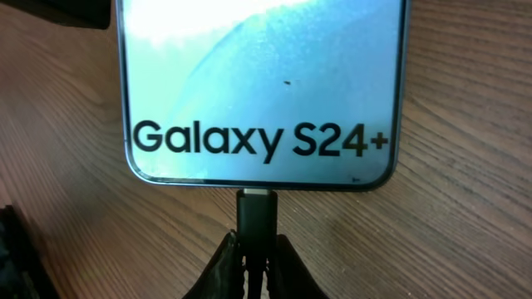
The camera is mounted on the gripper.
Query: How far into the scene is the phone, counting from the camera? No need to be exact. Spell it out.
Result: Three inches.
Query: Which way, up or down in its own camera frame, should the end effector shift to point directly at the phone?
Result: Up.
